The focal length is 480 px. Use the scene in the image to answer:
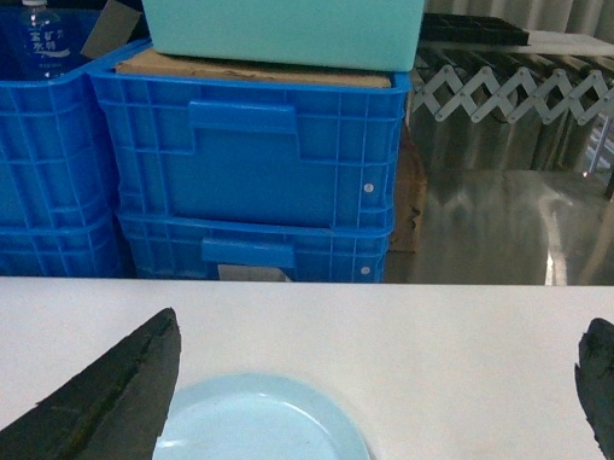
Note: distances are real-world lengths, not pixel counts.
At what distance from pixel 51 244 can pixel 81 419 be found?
526mm

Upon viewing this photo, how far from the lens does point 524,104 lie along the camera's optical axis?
135.5cm

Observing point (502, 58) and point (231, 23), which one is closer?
point (231, 23)

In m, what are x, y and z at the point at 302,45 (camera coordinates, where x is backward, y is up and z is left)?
(-0.512, 0.197, 0.005)

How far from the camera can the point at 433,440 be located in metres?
0.368

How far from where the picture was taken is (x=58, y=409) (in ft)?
0.240

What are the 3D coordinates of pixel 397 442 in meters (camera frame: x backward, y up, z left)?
(-0.365, -0.161, -0.069)

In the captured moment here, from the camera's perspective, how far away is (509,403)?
0.399m

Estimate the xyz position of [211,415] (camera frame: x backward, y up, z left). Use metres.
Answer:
(-0.385, -0.145, 0.074)

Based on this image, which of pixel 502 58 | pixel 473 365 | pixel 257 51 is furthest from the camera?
pixel 502 58

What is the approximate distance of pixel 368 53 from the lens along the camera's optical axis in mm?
505

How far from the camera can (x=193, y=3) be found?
50.9 cm

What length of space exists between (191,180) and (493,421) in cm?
37.3

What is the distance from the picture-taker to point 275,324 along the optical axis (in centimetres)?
48.0

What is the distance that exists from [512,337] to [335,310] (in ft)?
0.578

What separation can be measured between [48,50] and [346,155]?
1.765 feet

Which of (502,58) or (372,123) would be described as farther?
(502,58)

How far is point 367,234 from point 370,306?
0.079 m

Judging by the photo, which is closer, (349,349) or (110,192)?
(349,349)

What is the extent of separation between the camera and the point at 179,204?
54.4 cm

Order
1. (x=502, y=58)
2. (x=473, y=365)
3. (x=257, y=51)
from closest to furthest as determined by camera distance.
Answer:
(x=473, y=365)
(x=257, y=51)
(x=502, y=58)

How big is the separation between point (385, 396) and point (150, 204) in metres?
0.326

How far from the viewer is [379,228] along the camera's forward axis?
21.04 inches
